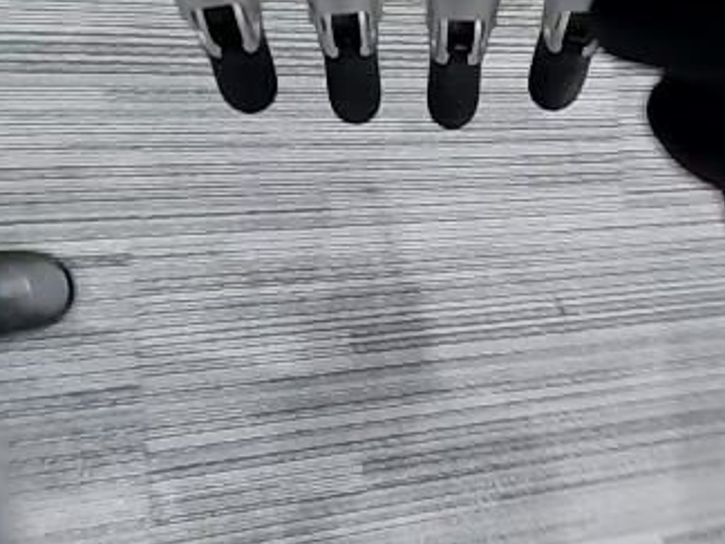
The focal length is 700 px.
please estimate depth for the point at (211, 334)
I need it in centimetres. 59.6 centimetres
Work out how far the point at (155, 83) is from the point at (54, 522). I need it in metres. 0.352 metres
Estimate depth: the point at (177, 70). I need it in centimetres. 59.6 centimetres
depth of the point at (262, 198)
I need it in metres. 0.605 metres
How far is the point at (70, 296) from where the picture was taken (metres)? 0.572 metres
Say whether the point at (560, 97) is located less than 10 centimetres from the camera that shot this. No
